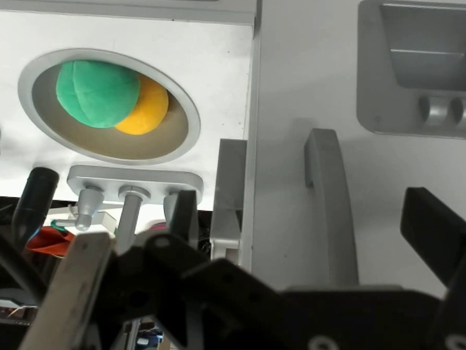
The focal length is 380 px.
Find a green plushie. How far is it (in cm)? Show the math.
Position in the image: (96, 84)
Endpoints: (88, 125), (104, 62)
Apparent size = sqrt((104 - 88)^2 + (125 - 62)^2) = 65 px
Actual size ≈ 5.4 cm
Depth = focal length * actual size / apparent size = 380 * 5.4 / 65 = 31.6 cm
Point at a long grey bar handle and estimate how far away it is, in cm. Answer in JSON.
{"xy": [325, 167], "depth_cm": 17.8}
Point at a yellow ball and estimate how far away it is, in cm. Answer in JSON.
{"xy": [145, 118], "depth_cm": 36.2}
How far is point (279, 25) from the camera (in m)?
0.265
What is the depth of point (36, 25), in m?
0.272
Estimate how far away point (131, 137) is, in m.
0.400
